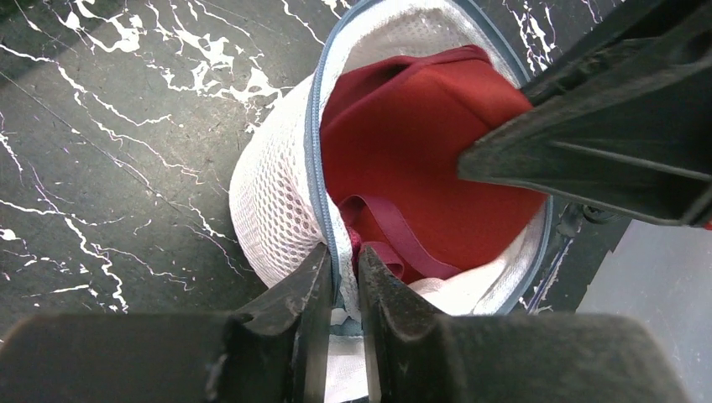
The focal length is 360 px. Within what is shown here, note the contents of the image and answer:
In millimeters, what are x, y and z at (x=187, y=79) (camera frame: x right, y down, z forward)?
(-107, -83, 238)

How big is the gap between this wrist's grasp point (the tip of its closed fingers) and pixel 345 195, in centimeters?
2.5

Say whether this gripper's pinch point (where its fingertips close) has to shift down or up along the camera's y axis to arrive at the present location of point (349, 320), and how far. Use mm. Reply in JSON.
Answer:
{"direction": "down", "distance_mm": 30}

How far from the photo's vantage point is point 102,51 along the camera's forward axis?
221 millimetres

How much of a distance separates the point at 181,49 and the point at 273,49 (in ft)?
0.200

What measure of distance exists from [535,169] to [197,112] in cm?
20.6

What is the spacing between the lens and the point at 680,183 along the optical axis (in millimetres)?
123

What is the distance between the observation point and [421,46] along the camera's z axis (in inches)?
7.13

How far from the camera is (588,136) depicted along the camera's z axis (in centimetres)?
12.3

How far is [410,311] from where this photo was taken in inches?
3.05

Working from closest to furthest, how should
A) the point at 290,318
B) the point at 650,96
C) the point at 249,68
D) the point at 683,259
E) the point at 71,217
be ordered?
the point at 290,318, the point at 650,96, the point at 71,217, the point at 249,68, the point at 683,259

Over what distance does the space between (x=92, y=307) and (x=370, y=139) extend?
0.200 meters

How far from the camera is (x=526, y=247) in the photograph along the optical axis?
20.1 centimetres

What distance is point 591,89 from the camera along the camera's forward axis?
113 mm

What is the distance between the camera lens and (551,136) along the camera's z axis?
12.6 cm

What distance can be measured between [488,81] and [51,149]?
240mm

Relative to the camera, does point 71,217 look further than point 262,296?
Yes

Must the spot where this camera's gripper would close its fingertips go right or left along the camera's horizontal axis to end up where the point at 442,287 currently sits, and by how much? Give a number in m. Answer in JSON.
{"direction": "right", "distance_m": 0.046}

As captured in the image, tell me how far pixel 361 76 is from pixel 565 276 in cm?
33.6

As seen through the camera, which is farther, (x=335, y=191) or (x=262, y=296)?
(x=335, y=191)

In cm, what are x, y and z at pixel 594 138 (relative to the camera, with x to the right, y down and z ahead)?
(8.4, -2.3, 12.3)

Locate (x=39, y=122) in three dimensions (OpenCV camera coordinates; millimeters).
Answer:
(-180, -48, 209)

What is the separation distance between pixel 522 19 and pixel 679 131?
0.956 ft

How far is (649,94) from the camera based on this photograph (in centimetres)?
10.6

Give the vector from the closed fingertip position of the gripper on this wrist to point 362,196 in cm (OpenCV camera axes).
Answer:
(0.8, -2.3, 0.9)

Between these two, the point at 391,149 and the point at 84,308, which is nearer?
the point at 391,149

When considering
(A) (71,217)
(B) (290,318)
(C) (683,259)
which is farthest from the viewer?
(C) (683,259)
